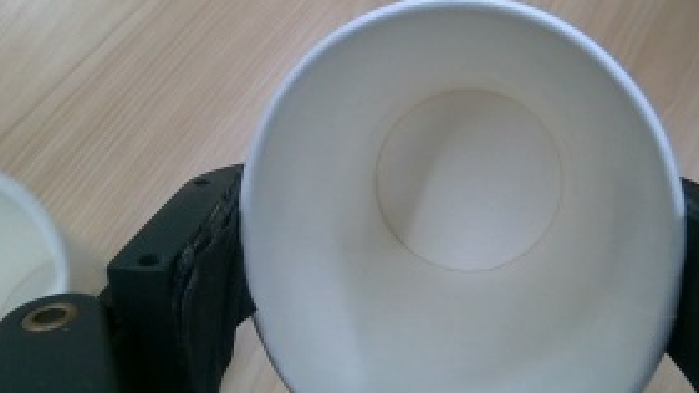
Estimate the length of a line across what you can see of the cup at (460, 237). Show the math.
Real size: about 6.9 cm
Opposite edges: (242, 237), (682, 237)
Apparent size = 682 - 242 = 440 px
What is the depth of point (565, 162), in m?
0.115
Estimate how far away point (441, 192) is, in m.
0.129
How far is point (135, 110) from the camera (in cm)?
22.2
